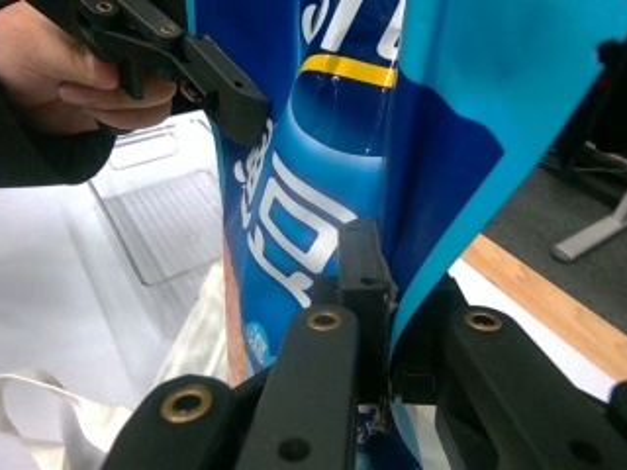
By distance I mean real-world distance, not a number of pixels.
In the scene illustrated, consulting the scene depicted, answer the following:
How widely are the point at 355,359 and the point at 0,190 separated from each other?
651 mm

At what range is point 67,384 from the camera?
0.366 metres

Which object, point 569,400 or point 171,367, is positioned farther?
point 171,367

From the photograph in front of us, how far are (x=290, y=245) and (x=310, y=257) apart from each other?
1.2 cm

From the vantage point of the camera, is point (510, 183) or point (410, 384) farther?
point (410, 384)

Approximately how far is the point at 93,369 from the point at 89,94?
25.8cm

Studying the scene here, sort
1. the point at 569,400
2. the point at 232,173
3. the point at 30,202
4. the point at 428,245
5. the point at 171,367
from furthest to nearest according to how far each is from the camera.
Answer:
the point at 30,202 → the point at 171,367 → the point at 232,173 → the point at 428,245 → the point at 569,400

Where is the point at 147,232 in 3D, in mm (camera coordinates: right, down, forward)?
(-194, -3, 511)

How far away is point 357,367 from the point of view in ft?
0.209

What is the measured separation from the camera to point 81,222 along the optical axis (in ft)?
1.717

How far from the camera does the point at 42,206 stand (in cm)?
54.2

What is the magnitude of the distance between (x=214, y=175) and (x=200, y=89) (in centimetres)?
45.8

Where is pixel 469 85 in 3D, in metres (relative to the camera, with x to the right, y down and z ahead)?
(0.022, -0.021, 0.059)

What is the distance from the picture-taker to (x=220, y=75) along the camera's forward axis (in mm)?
151

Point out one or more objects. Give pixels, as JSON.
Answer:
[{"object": "film", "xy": [432, 177]}]

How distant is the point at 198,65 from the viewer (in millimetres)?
158

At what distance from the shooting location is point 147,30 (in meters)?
0.160

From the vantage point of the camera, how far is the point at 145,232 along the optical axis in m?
0.511
